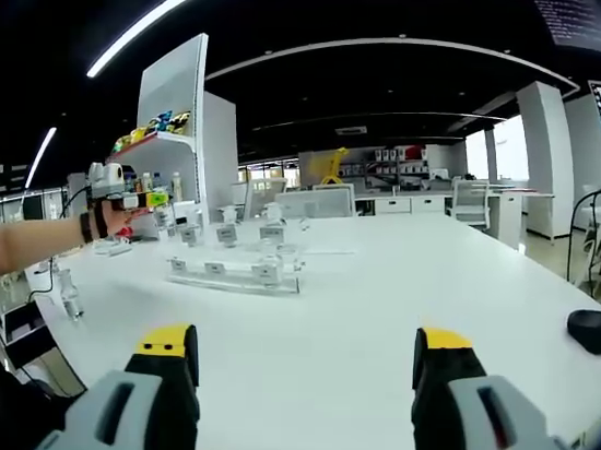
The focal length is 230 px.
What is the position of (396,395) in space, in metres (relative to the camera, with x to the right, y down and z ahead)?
(0.086, 0.158, 0.156)

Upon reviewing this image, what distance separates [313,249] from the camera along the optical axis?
67.5 cm

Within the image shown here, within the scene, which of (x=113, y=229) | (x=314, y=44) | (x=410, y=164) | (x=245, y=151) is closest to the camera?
(x=113, y=229)

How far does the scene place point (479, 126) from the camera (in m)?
4.23

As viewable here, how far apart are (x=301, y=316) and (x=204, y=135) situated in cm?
337.5

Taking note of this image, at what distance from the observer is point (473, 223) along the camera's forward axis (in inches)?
78.34

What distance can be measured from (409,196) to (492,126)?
179.09 inches

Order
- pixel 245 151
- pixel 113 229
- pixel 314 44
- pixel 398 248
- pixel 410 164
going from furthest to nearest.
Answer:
pixel 245 151, pixel 410 164, pixel 314 44, pixel 398 248, pixel 113 229

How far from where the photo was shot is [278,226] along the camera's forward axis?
451 mm

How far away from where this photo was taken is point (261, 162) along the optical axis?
5.65 meters

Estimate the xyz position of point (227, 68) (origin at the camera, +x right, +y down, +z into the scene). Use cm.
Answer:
(-105.2, -222.4, 261.5)

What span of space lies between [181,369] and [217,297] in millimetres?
358

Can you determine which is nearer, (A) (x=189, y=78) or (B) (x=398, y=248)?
(B) (x=398, y=248)

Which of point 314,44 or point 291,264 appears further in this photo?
point 314,44

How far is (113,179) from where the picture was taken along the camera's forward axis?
1.158 ft

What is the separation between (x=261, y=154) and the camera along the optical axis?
229.53 inches

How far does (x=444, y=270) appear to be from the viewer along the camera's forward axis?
1.341 ft

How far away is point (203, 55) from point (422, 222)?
1.65 metres

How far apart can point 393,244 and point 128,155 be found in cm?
151.5

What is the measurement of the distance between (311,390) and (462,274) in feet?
1.22

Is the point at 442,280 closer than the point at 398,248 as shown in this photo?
Yes

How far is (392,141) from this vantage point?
17.115 ft

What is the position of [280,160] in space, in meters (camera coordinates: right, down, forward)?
(-0.508, -1.620, 5.588)
